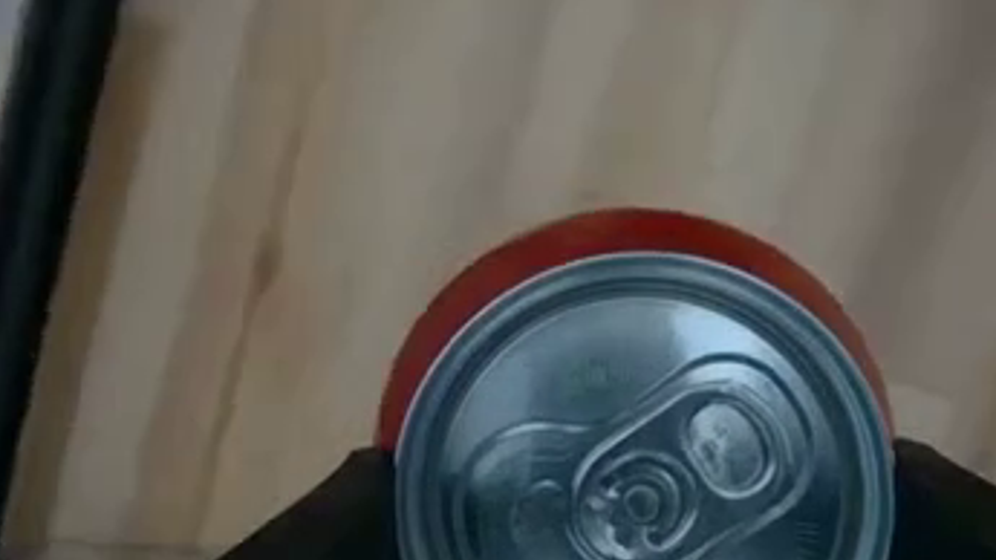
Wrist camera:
* **side shift to align with the red can at (642, 512):** 0.2 cm to the right
